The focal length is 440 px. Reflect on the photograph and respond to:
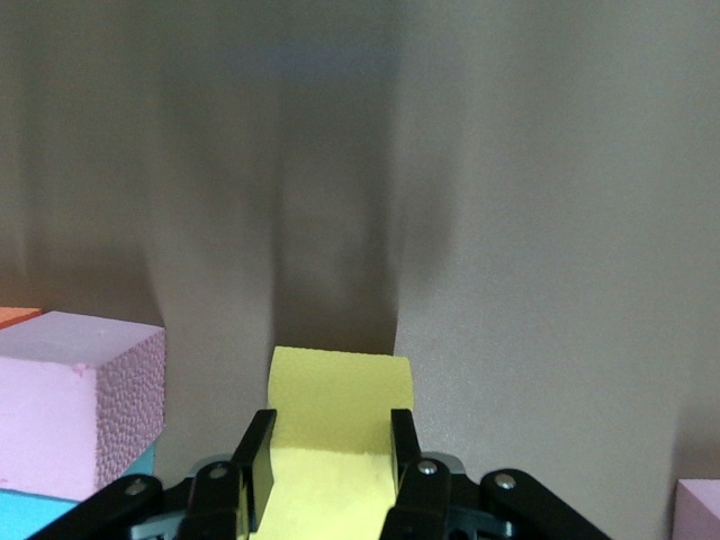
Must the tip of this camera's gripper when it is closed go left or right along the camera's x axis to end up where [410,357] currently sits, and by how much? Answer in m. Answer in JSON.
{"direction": "right", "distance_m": 0.036}

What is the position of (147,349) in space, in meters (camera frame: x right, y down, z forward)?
(-0.106, 0.038, 0.215)

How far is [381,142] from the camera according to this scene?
213mm

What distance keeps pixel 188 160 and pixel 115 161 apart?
38mm

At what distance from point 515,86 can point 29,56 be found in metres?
0.239

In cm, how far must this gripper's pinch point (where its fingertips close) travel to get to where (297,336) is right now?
7.4

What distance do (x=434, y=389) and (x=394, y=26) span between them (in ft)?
0.597

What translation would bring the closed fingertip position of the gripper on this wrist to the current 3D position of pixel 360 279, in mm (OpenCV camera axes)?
(10, -56, 59)

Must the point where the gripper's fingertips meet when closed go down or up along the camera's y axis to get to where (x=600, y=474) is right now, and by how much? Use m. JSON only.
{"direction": "down", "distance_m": 0.050}

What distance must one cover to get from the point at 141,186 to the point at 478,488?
0.206m

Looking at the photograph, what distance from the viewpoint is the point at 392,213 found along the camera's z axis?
0.714 feet

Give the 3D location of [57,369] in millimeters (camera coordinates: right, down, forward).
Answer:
(-124, 40, 175)

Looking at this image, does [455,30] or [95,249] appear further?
[95,249]

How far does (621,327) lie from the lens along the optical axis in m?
0.220

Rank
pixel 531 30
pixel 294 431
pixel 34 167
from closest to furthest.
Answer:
1. pixel 294 431
2. pixel 531 30
3. pixel 34 167

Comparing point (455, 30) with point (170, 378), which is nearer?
point (455, 30)

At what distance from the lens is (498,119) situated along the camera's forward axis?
20.9cm

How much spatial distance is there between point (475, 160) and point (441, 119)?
1.00 inches

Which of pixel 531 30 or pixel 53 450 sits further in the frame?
pixel 531 30

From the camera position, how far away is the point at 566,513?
0.314ft

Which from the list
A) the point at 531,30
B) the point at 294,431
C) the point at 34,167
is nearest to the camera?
the point at 294,431

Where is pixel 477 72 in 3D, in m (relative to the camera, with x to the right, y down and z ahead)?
(0.055, -0.095, 0.206)

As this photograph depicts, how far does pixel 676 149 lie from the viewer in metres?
0.206

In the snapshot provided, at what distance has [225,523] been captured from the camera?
0.288 ft

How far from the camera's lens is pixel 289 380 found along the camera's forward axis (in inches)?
6.61

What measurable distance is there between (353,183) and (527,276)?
3.88 inches

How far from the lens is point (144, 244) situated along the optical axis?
0.226 m
